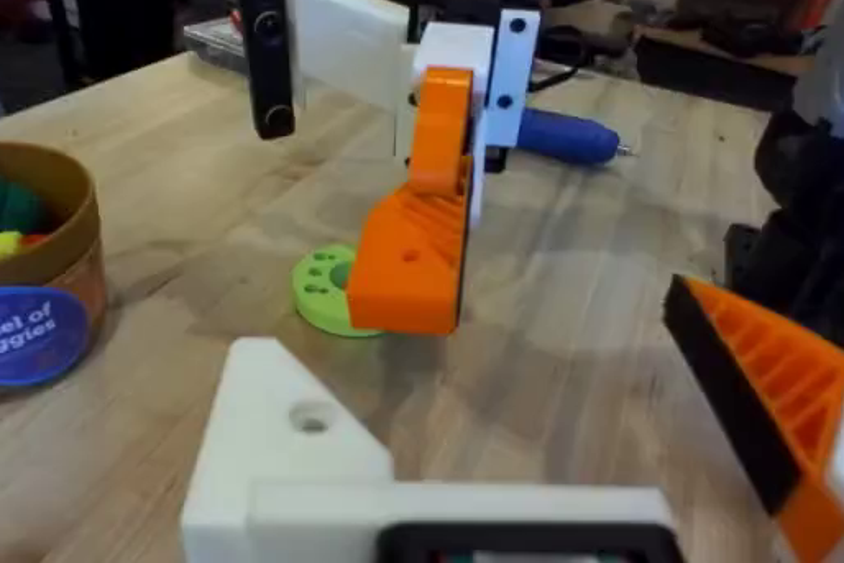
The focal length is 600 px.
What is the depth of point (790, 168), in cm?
40.3
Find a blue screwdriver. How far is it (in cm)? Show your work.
Pixel: (570, 138)
Opposite edges: (571, 163), (581, 118)
Size in the image = sqrt((581 - 571)^2 + (163 - 118)^2) = 46 px
Physical size ≈ 4.7 cm
Distance = focal length * physical size / size in the image = 600 * 4.7 / 46 = 61.3 cm
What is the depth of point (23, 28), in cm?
325.7
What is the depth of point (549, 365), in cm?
40.1
